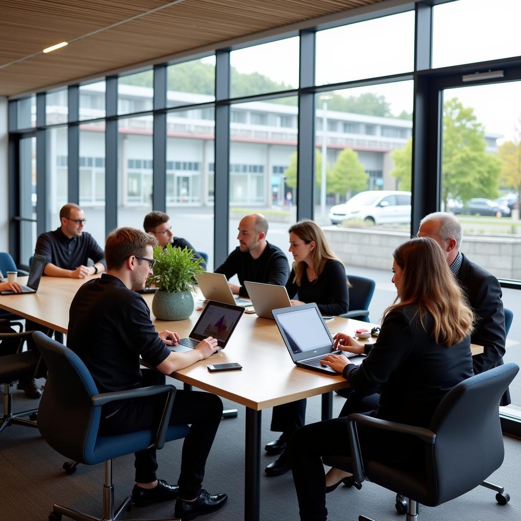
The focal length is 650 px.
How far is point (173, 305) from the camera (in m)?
3.781
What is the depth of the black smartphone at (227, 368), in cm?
280.7
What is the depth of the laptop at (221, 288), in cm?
407.4
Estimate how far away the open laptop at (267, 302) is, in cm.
378.7
